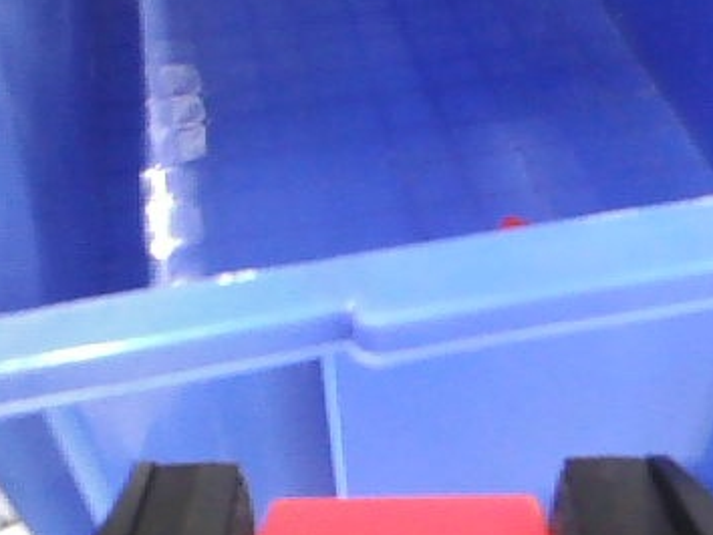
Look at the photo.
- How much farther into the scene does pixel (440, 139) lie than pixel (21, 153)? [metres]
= 0.170
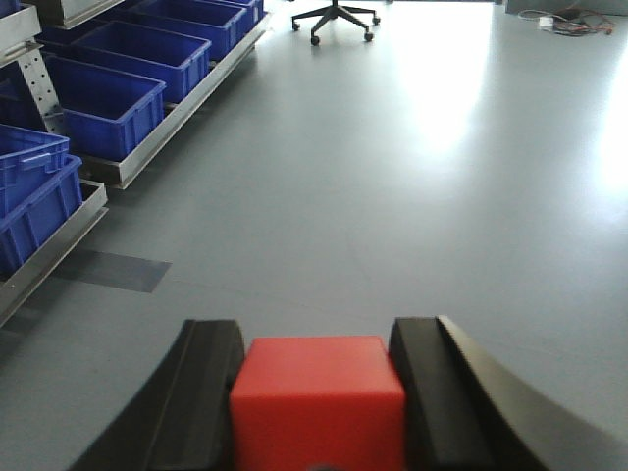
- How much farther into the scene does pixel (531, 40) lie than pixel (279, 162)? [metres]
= 1.006
